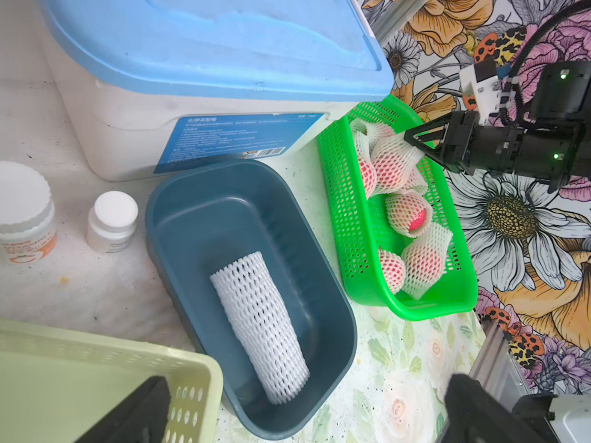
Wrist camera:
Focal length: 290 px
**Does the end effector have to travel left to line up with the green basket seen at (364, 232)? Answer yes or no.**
no

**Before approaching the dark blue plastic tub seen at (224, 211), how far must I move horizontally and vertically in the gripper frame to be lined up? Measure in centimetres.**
10.7 cm left, then 5.2 cm down

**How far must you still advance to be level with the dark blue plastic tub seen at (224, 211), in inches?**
about 10.4 in

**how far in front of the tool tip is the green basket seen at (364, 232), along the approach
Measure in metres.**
about 0.270 m

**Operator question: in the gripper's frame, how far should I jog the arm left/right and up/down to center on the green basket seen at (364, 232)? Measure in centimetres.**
6.8 cm right, then 8.3 cm down

